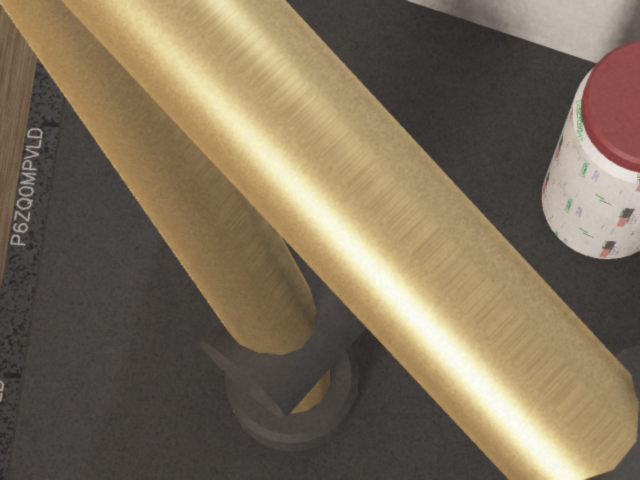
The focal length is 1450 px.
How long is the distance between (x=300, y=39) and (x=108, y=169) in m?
0.516

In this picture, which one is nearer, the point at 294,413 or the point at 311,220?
the point at 311,220

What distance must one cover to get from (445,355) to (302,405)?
40.9cm

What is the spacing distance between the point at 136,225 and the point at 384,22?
19.7cm

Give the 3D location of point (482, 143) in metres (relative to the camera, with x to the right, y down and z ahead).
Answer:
(0.097, -0.058, 0.865)

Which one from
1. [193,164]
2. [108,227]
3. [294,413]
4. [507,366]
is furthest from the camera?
[108,227]

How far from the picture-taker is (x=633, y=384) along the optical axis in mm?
375

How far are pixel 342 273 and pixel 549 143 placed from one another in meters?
0.520

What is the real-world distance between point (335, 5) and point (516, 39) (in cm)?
11.3

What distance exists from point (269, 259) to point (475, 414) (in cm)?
25.6

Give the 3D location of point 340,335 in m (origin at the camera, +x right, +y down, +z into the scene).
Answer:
(0.010, 0.045, 0.686)

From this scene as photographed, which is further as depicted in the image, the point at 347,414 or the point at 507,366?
the point at 347,414

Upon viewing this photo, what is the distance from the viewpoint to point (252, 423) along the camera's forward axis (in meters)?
0.781

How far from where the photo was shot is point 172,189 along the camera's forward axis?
543 millimetres

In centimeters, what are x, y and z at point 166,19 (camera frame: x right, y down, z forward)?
(-3.8, -5.4, 35.5)

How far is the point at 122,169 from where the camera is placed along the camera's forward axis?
0.537 metres

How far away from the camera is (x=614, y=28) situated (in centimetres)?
83.2

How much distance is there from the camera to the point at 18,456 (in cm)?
81.2

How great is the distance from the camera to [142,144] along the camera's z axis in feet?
1.693

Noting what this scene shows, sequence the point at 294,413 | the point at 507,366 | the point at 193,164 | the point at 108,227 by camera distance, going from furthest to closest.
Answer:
1. the point at 108,227
2. the point at 294,413
3. the point at 193,164
4. the point at 507,366

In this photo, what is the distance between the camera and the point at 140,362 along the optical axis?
0.827m

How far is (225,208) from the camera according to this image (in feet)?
1.865
